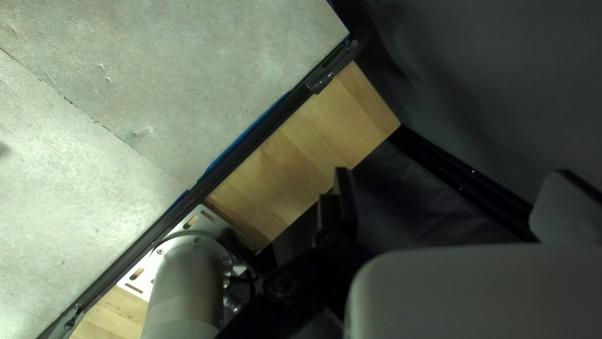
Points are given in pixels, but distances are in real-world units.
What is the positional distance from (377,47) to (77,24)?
0.45 m

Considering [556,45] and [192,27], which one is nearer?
[556,45]

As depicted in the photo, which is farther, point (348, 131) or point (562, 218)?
point (348, 131)

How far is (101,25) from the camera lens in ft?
1.23

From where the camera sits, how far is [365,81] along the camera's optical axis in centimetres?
47.1

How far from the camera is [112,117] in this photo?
0.41 m

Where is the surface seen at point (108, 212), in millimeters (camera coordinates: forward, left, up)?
(463, 266, -58)

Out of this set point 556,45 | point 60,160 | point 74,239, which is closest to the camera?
point 556,45

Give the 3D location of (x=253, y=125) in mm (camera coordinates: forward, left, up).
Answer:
(458, 64, 62)

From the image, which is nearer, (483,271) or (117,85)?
(483,271)

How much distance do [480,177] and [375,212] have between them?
223 mm

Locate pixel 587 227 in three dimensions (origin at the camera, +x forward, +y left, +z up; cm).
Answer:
(12.0, -10.3, -2.0)

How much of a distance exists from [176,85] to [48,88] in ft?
0.46

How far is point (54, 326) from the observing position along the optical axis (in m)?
0.51

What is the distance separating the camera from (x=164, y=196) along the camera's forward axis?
1.548 ft

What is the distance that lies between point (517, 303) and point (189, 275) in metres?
0.42

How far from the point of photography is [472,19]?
0.34 m

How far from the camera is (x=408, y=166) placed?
729 mm

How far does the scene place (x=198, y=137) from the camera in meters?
0.45

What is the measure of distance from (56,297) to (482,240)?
0.65m

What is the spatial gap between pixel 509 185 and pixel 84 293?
0.67m

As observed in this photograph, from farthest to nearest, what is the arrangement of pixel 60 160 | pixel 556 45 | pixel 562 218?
pixel 60 160 > pixel 556 45 > pixel 562 218

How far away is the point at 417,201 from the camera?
65.1cm
